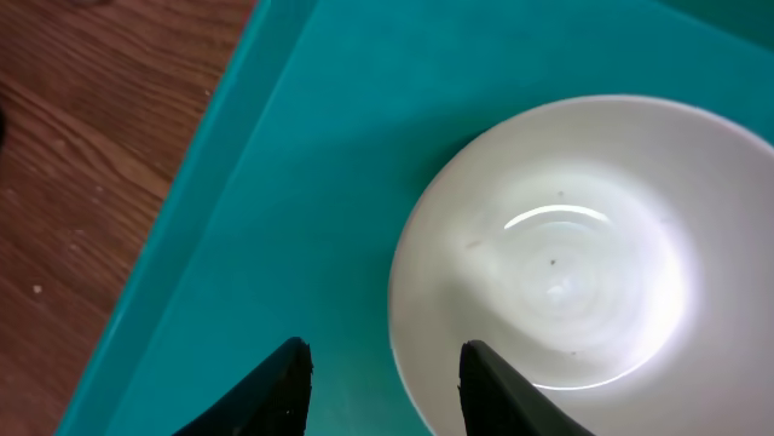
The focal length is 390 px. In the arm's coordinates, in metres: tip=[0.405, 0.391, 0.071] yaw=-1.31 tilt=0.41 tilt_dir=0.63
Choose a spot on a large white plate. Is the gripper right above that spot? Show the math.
Large white plate: pixel (584, 256)
Where the gripper would land: (410, 291)
Gap right in the image ~ 0.068 m
Gap up in the image ~ 0.018 m
Image right, in the arm's axes = (cos(yaw), sin(yaw)) = (cos(-1.31), sin(-1.31)) = (0.258, -0.966)
Image up, in the arm's axes = (-sin(yaw), cos(yaw)) = (0.966, 0.258)
Move = gap right * image right + gap up * image up = 0.068 * (0.258, -0.966) + 0.018 * (0.966, 0.258) = (0.035, -0.061) m
Target = tip + move = (0.405, 0.391) + (0.035, -0.061) = (0.440, 0.330) m
Distance to move = sqrt(0.035**2 + (-0.061)**2) = 0.070 m
Lined up (within 0.02 m)? 0.070 >= 0.02, so no
